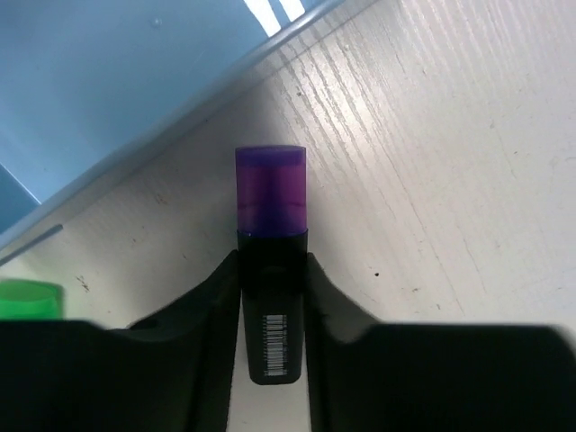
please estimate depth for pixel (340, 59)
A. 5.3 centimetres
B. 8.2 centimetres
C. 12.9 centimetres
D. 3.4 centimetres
C
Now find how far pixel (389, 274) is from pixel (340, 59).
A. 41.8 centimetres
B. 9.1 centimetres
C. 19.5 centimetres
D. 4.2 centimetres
B
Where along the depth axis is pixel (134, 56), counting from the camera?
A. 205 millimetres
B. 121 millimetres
B
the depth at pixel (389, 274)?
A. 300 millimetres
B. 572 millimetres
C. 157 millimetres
C
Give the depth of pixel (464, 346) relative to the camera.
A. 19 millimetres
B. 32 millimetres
B
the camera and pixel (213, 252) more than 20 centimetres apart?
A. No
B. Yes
A
